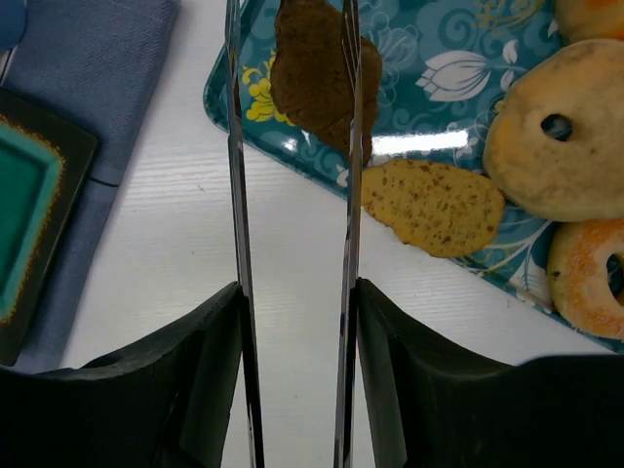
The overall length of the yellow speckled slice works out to 9.3 centimeters.
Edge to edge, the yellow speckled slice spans 5.9 centimeters.
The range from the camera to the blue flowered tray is 27.3 centimeters.
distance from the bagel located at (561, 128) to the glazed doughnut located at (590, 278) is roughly 10.1 centimeters
